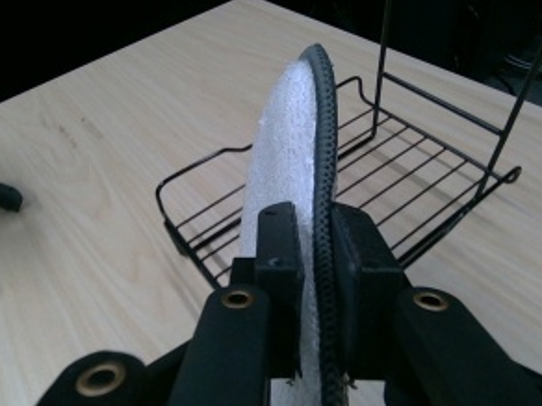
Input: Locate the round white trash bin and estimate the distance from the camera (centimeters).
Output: Can't see any round white trash bin.
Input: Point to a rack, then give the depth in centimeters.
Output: <398, 180>, 32.0 centimeters
